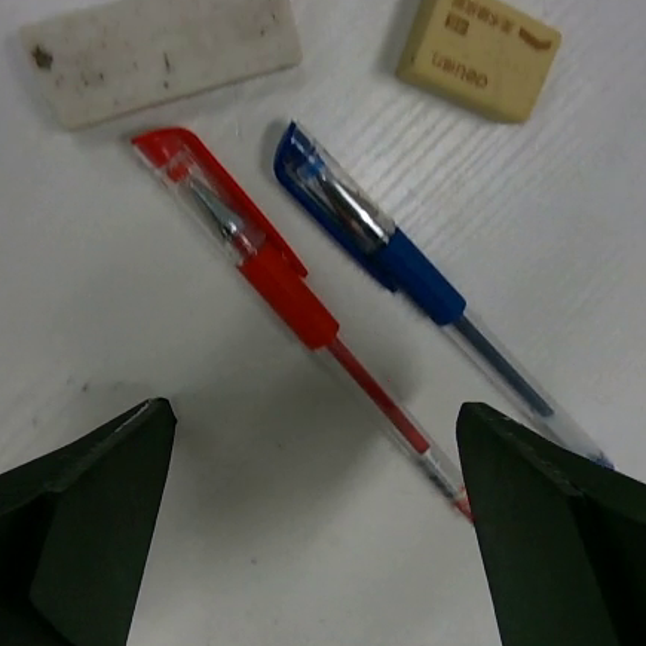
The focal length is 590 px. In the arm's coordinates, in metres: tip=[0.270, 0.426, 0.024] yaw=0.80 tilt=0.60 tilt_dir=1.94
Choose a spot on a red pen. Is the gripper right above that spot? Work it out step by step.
Red pen: at (173, 155)
Where the gripper would land: (297, 390)
Gap right in the image ≈ -0.028 m
Gap up in the image ≈ 0.063 m
Image right, in the arm's axes = (cos(yaw), sin(yaw)) = (cos(0.80), sin(0.80)) = (0.697, 0.717)
Image up, in the arm's axes = (-sin(yaw), cos(yaw)) = (-0.717, 0.697)
Move = gap right × image right + gap up × image up = -0.028 × (0.697, 0.717) + 0.063 × (-0.717, 0.697) = (-0.065, 0.024) m
Goal = tip + move = (0.270, 0.426) + (-0.065, 0.024) = (0.205, 0.450) m
Distance to move = √((-0.065)² + 0.024²) = 0.069 m
Lined up (within 0.02 m)? 0.069 ≥ 0.02, so no
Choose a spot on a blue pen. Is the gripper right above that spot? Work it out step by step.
Blue pen: at (308, 171)
Where the gripper would land: (297, 390)
Gap right in the image ≈ 0.003 m
Gap up in the image ≈ 0.059 m
Image right, in the arm's axes = (cos(yaw), sin(yaw)) = (cos(0.80), sin(0.80)) = (0.697, 0.717)
Image up, in the arm's axes = (-sin(yaw), cos(yaw)) = (-0.717, 0.697)
Move = gap right × image right + gap up × image up = 0.003 × (0.697, 0.717) + 0.059 × (-0.717, 0.697) = (-0.040, 0.043) m
Goal = tip + move = (0.270, 0.426) + (-0.040, 0.043) = (0.230, 0.469) m
Distance to move = √((-0.040)² + 0.043²) = 0.059 m
Lined up (within 0.02 m)? 0.059 ≥ 0.02, so no
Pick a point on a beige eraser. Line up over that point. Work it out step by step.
Beige eraser: at (480, 52)
Where the gripper would land: (297, 390)
Gap right in the image ≈ 0.043 m
Gap up in the image ≈ 0.085 m
Image right, in the arm's axes = (cos(yaw), sin(yaw)) = (cos(0.80), sin(0.80)) = (0.697, 0.717)
Image up, in the arm's axes = (-sin(yaw), cos(yaw)) = (-0.717, 0.697)
Move = gap right × image right + gap up × image up = 0.043 × (0.697, 0.717) + 0.085 × (-0.717, 0.697) = (-0.031, 0.090) m
Goal = tip + move = (0.270, 0.426) + (-0.031, 0.090) = (0.239, 0.516) m
Distance to move = √((-0.031)² + 0.090²) = 0.095 m
Lined up to begin with (within 0.02 m)? 0.095 ≥ 0.02, so no
